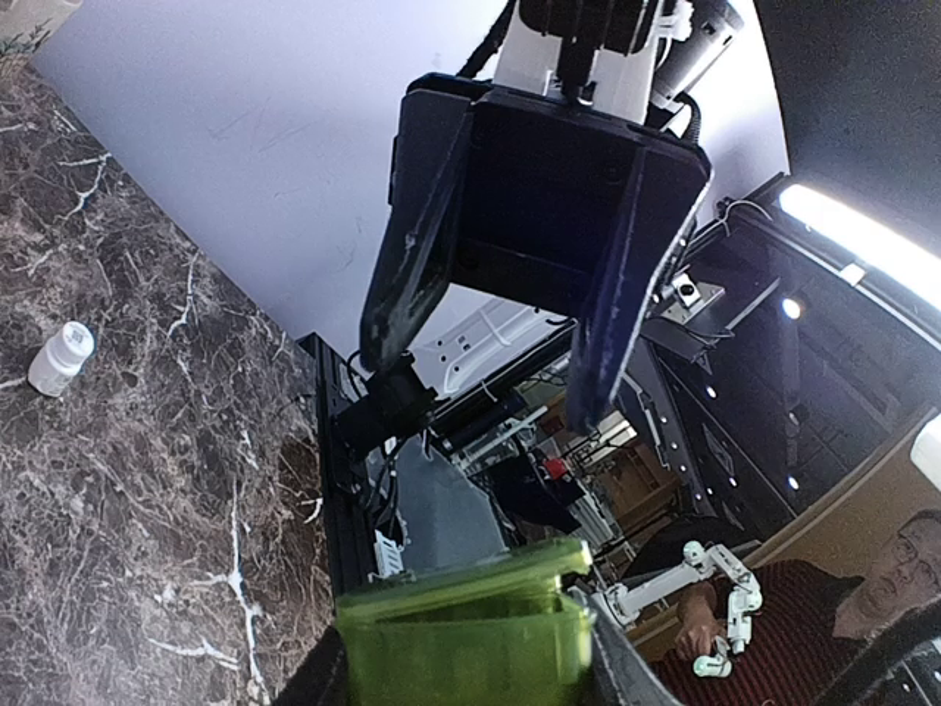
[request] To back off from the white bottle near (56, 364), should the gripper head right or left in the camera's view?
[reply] right
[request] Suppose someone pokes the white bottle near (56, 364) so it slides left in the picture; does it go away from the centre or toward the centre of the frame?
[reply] away from the centre
